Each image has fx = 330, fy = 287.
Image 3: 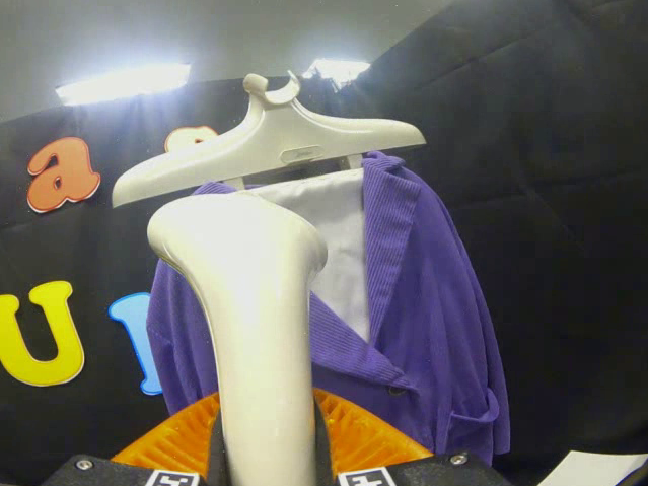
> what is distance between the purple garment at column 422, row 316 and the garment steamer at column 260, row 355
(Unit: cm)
27.3
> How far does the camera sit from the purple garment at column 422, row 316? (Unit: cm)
34.5
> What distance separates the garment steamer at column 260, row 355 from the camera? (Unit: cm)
10.9
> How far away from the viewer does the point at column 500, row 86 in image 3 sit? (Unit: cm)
61.7
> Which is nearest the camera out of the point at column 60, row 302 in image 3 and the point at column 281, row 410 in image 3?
point at column 281, row 410 in image 3
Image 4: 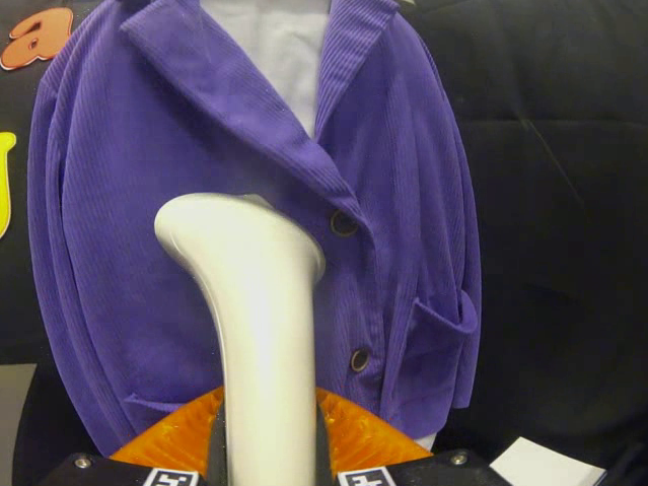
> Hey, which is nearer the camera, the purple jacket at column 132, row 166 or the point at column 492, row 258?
purple jacket at column 132, row 166
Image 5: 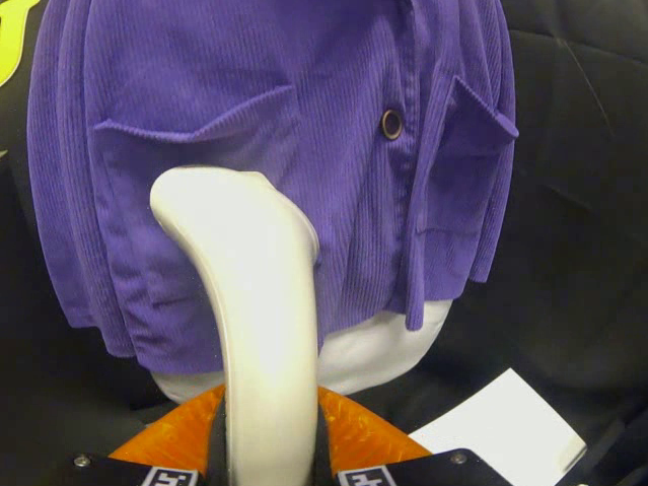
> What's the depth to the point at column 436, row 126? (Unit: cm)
21.6
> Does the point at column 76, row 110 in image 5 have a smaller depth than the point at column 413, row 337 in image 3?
Yes.
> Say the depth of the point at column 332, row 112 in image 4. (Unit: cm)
22.7
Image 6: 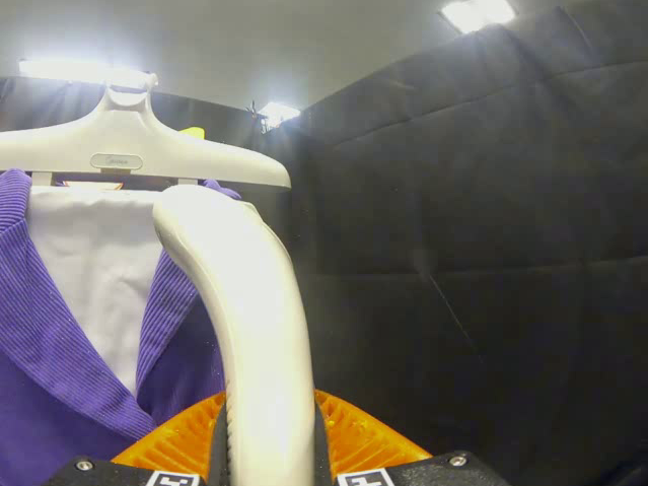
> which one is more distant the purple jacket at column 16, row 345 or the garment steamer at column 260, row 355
purple jacket
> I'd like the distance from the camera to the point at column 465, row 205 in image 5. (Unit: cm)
28.9
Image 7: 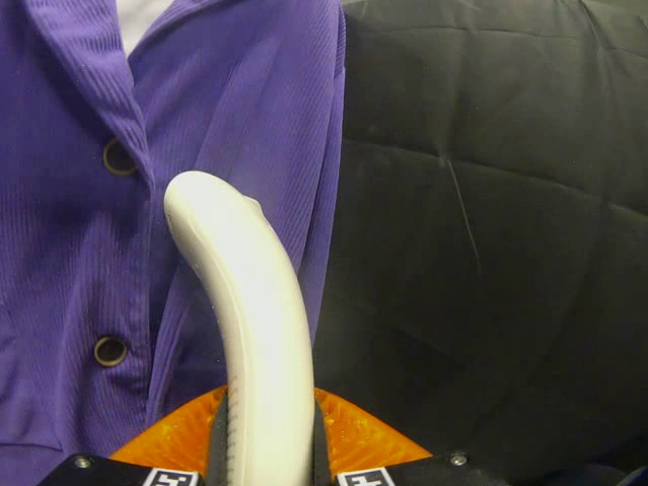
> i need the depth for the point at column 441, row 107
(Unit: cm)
57.9
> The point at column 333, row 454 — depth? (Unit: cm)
8.3
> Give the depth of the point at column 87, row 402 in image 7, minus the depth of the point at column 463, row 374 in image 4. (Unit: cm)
-21.2
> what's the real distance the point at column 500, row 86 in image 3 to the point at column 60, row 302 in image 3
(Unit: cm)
123.6
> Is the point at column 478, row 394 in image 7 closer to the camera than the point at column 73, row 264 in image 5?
No.
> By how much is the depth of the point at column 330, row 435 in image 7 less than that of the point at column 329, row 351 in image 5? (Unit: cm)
21.9
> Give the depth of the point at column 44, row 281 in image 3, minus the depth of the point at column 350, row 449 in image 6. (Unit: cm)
53.6
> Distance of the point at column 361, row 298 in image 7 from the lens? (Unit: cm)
67.4
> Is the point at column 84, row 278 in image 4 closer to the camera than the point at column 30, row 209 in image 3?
Yes.
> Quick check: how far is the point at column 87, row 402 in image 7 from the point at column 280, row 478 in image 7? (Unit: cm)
14.8
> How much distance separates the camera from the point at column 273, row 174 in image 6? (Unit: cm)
36.9
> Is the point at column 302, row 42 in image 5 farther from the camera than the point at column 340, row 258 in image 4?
No.
